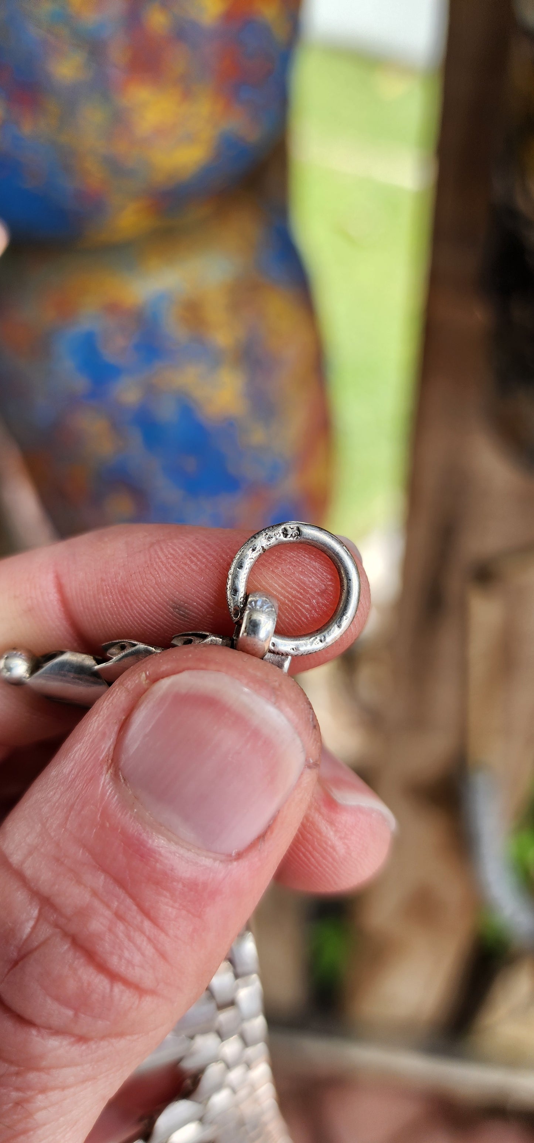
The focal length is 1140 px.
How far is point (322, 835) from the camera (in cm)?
11.3
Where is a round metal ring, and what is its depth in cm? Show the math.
Pixel: (315, 542)
Edges: (247, 539), (347, 628)
Size in the image = sqrt((347 - 247)**2 + (628 - 539)**2) = 134 px
Real size ~ 1.2 cm
Distance = focal length * real size / size in the image = 1140 * 1.2 / 134 = 10.2 cm
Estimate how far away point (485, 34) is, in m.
0.113
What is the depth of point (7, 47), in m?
0.113
